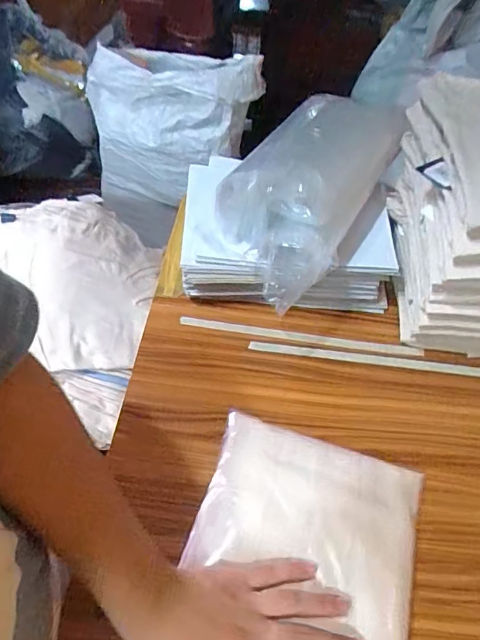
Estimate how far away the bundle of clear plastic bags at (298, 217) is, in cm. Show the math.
Endpoints: (252, 249), (401, 107)
True span ~ 26.7 cm
Span in the image = sqrt((401 - 252)**2 + (249 - 107)**2) = 206 px
Focal length ~ 480 px
Depth = focal length * true span / span in the image = 480 * 26.7 / 206 = 62.2 cm
